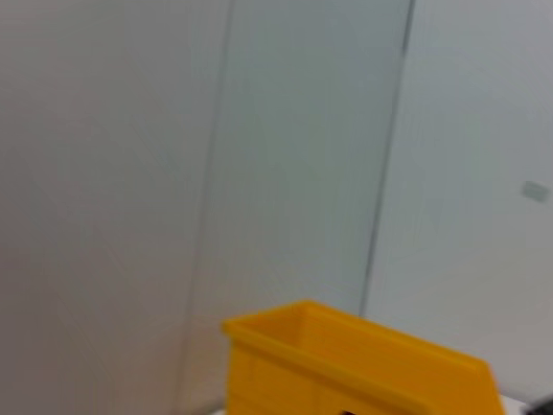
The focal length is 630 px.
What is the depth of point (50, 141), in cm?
43.7
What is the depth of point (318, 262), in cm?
79.3
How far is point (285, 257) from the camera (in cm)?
72.4
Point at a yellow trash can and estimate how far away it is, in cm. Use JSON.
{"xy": [364, 364], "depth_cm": 60.3}
